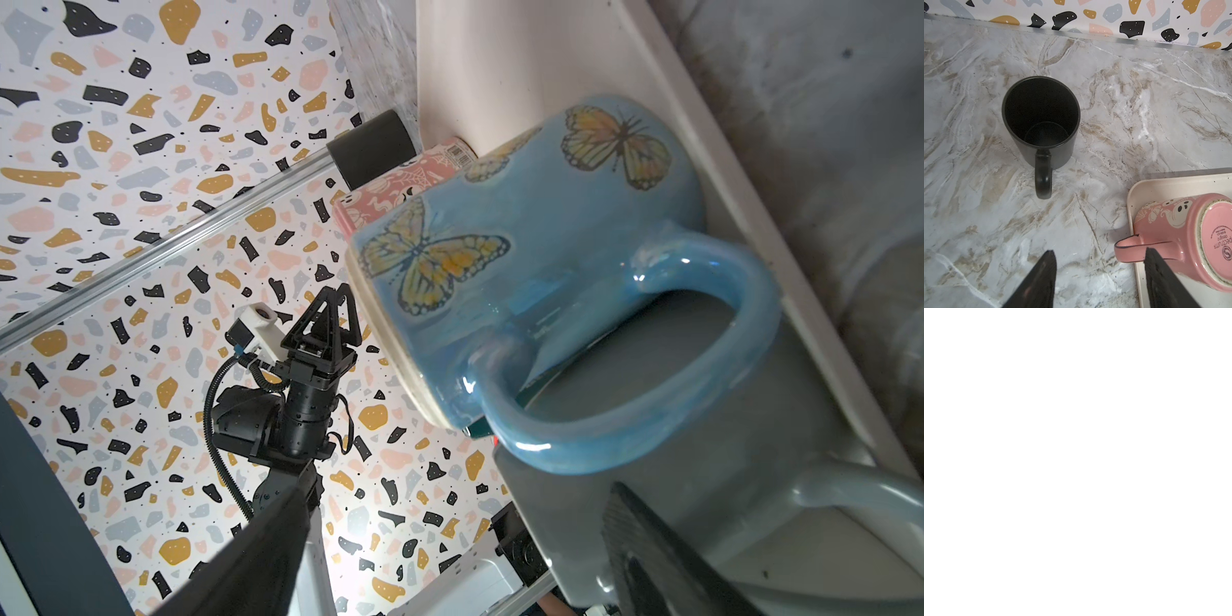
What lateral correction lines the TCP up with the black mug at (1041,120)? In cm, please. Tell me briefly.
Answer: Looks like 9.1 cm left.
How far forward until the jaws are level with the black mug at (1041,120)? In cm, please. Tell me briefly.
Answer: Estimated 20.7 cm.
